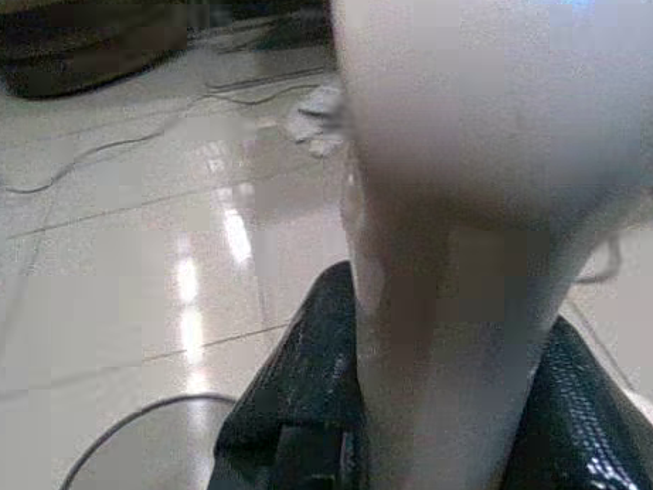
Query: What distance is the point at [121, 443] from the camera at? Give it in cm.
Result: 60.2 centimeters
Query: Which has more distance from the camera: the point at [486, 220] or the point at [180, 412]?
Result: the point at [180, 412]
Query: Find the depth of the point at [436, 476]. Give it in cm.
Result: 6.8 centimeters
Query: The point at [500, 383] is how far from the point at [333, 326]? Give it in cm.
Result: 2.2 centimeters
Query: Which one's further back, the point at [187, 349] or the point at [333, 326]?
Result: the point at [187, 349]
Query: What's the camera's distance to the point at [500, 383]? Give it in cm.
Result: 5.9 centimeters
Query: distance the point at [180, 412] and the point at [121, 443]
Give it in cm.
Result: 6.4 centimeters
